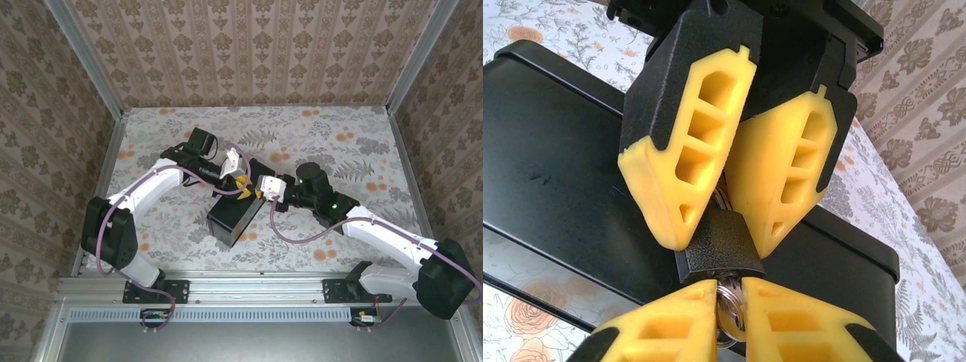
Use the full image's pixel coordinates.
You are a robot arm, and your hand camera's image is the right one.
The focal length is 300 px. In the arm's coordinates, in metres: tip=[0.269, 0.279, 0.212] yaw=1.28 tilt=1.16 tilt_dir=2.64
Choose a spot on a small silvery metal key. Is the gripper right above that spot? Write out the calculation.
Small silvery metal key: at (726, 320)
Spot straight below the gripper: (730, 292)
Gap right in the image ≈ -0.002 m
Gap up in the image ≈ -0.008 m
Image right, in the arm's axes = (cos(yaw), sin(yaw)) = (cos(1.28), sin(1.28)) = (0.287, 0.958)
Image up, in the arm's axes = (-sin(yaw), cos(yaw)) = (-0.958, 0.287)
Move = gap right × image right + gap up × image up = -0.002 × (0.287, 0.958) + (-0.008) × (-0.958, 0.287) = (0.007, -0.004) m
Target = tip + move = (0.269, 0.279) + (0.007, -0.004) = (0.276, 0.275) m
Distance to move = √(0.007² + (-0.004)²) = 0.008 m
Lined up (within 0.02 m)? 0.008 < 0.02, so yes
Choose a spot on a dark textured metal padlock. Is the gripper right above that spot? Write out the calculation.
Dark textured metal padlock: at (721, 248)
Spot straight below the gripper: (730, 292)
Gap right in the image ≈ -0.005 m
Gap up in the image ≈ 0.013 m
Image right, in the arm's axes = (cos(yaw), sin(yaw)) = (cos(1.28), sin(1.28)) = (0.287, 0.958)
Image up, in the arm's axes = (-sin(yaw), cos(yaw)) = (-0.958, 0.287)
Move = gap right × image right + gap up × image up = -0.005 × (0.287, 0.958) + 0.013 × (-0.958, 0.287) = (-0.014, -0.001) m
Target = tip + move = (0.269, 0.279) + (-0.014, -0.001) = (0.255, 0.278) m
Distance to move = √((-0.014)² + (-0.001)²) = 0.014 m
Lined up (within 0.02 m)? 0.014 < 0.02, so yes
